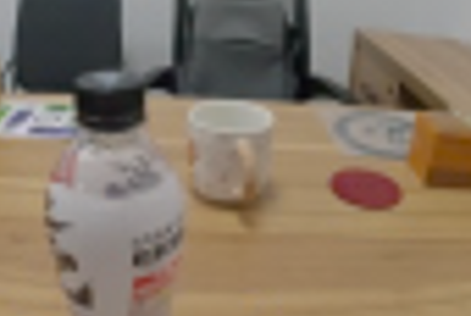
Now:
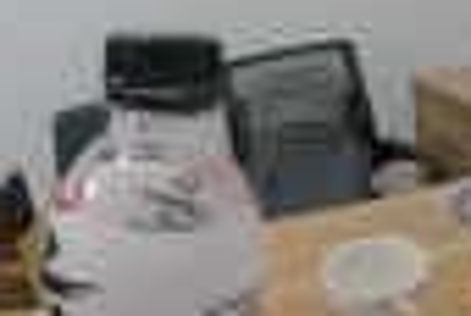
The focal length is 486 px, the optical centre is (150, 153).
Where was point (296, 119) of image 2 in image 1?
[236, 35]
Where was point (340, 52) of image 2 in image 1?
out of view
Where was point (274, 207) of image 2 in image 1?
hidden
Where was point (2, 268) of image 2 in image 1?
out of view
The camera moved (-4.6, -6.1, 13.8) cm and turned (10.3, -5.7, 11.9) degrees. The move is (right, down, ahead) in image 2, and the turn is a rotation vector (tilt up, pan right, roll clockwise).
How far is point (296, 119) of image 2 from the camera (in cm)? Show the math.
In image 1: (236, 35)
Lens distortion: too large to triangulate
Depth by eye ≈ 120.3 cm
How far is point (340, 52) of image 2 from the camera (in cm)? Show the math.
In image 1: out of view, so can't triangulate
Depth by eye ≈ 129.5 cm
